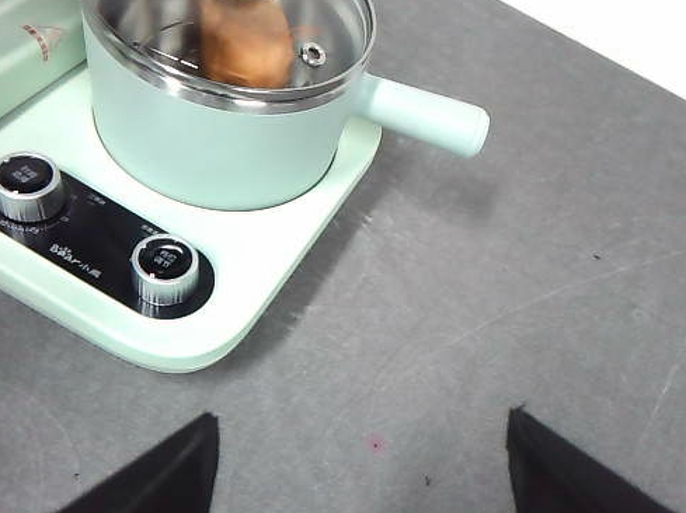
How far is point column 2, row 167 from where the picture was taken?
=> 33.6cm
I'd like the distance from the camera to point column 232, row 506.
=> 33.9cm
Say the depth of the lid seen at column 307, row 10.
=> 38.3cm
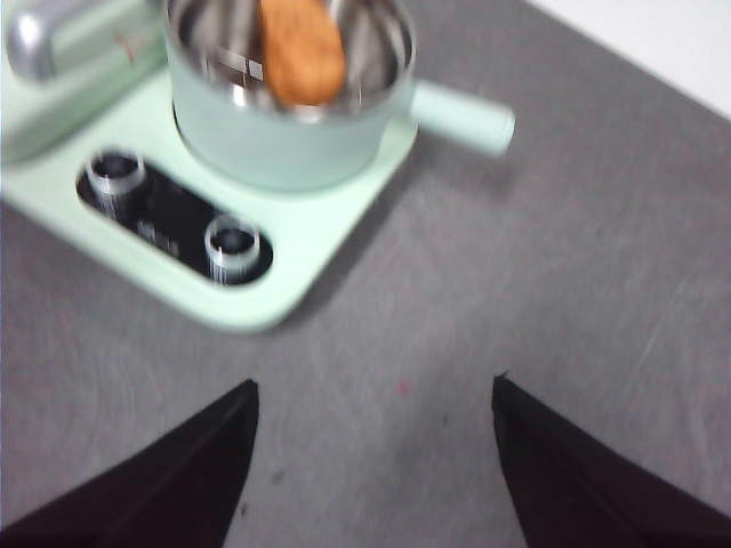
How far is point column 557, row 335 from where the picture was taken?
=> 43.7cm
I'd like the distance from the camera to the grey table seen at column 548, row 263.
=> 46.8cm
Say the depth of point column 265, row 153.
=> 32.2cm
